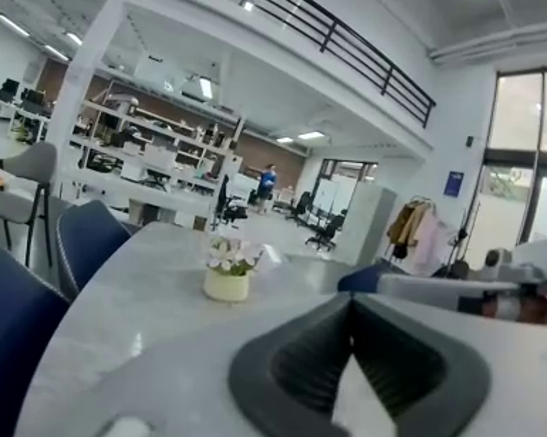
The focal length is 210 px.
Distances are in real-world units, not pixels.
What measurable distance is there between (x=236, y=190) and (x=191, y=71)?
277.8cm

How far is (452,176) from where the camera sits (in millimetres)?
2738

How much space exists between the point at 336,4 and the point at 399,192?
368.9cm

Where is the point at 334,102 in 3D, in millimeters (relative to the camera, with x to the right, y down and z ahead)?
(799, -1658, 2694)

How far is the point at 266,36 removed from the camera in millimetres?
2119

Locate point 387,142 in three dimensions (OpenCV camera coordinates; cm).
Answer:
(211.6, -145.6, 350.7)

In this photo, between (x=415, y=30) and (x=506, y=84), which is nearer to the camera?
(x=506, y=84)

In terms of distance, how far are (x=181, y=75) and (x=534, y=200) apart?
5.140 meters

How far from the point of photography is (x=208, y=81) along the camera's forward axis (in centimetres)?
352.3

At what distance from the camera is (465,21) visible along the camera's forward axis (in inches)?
80.92

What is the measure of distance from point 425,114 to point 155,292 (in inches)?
189.72

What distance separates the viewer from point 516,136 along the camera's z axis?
181.9 centimetres

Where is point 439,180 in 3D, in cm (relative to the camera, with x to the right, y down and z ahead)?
(289.1, -62.1, 297.4)

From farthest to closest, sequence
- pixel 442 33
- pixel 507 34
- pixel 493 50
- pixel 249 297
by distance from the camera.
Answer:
1. pixel 442 33
2. pixel 493 50
3. pixel 507 34
4. pixel 249 297

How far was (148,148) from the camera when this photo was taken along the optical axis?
2292 millimetres

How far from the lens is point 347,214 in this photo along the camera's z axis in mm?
4637

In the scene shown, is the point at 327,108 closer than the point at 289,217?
Yes

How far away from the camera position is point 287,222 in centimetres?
576.0

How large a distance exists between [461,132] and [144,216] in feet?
16.682

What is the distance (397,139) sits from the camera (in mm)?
3063

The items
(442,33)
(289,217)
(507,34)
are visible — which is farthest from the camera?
(289,217)

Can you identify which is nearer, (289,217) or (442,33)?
(442,33)

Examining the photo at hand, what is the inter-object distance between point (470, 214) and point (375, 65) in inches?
119.09
